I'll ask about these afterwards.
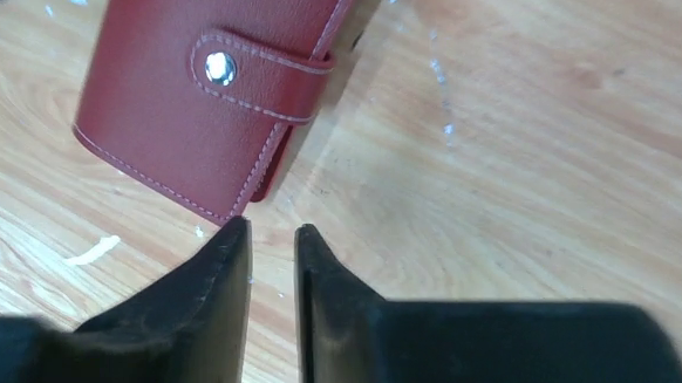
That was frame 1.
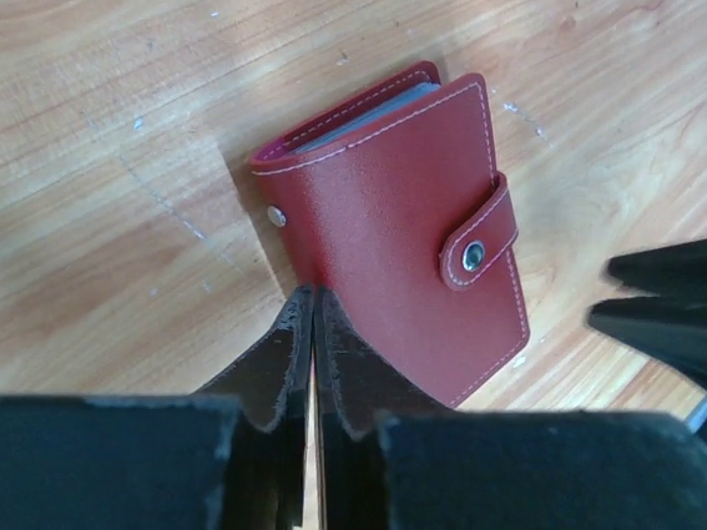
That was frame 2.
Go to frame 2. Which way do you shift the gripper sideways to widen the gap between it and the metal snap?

left

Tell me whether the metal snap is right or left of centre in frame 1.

left

